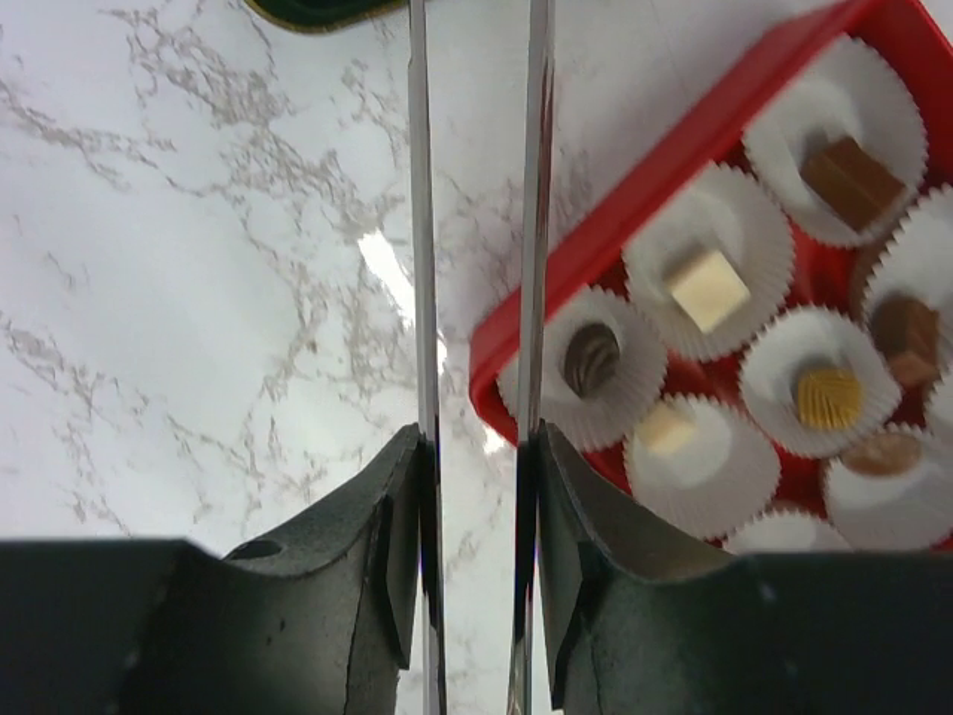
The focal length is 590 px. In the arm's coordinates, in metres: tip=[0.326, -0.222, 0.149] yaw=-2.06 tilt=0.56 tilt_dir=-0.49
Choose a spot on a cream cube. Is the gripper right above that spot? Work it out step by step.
Cream cube: pixel (706, 286)
Where the gripper would land: (481, 309)
Offset right in the image: about 0.098 m
Offset up in the image: about 0.014 m
Image right, in the arm's axes = (cos(yaw), sin(yaw)) = (cos(-2.06), sin(-2.06)) = (-0.470, -0.883)
Image up, in the arm's axes = (-sin(yaw), cos(yaw)) = (0.883, -0.470)
Move = offset right * image right + offset up * image up = 0.098 * (-0.470, -0.883) + 0.014 * (0.883, -0.470) = (-0.034, -0.093) m
Target = tip + move = (0.326, -0.222) + (-0.034, -0.093) = (0.292, -0.315) m
Distance to move = sqrt((-0.034)^2 + (-0.093)^2) = 0.099 m
Lined up (within 0.02 m)? 0.099 >= 0.02, so no
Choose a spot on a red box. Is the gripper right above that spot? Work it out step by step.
Red box: pixel (898, 29)
Where the gripper would land: (481, 309)
Offset right in the image: about 0.138 m
Offset up in the image: about 0.106 m
Image right, in the arm's axes = (cos(yaw), sin(yaw)) = (cos(-2.06), sin(-2.06)) = (-0.470, -0.883)
Image up, in the arm's axes = (-sin(yaw), cos(yaw)) = (0.883, -0.470)
Move = offset right * image right + offset up * image up = 0.138 * (-0.470, -0.883) + 0.106 * (0.883, -0.470) = (0.029, -0.172) m
Target = tip + move = (0.326, -0.222) + (0.029, -0.172) = (0.355, -0.394) m
Distance to move = sqrt(0.029^2 + (-0.172)^2) = 0.174 m
Lined up (within 0.02 m)? 0.174 >= 0.02, so no
